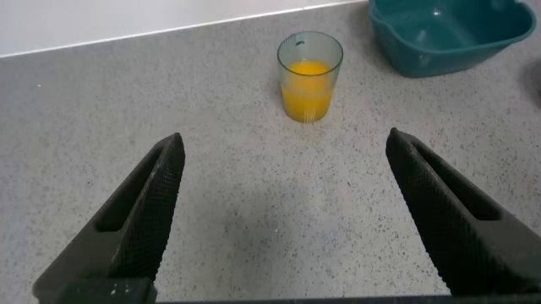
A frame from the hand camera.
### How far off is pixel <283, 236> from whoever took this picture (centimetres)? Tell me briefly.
The range from the camera to pixel <283, 236> is 34.1 centimetres.

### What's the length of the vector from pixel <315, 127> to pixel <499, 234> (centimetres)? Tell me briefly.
The estimated distance from pixel <499, 234> to pixel <315, 127> is 35.2 centimetres.

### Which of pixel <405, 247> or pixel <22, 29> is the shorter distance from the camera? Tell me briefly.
Of pixel <22, 29> and pixel <405, 247>, the one nearer the lens is pixel <405, 247>.

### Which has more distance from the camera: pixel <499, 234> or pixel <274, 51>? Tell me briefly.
Of the two, pixel <274, 51> and pixel <499, 234>, the farther is pixel <274, 51>.

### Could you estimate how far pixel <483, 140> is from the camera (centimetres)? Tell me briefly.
The distance between the lens and pixel <483, 140> is 38.4 centimetres.

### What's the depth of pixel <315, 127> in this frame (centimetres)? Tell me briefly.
The camera sees pixel <315, 127> at a depth of 41.8 centimetres.

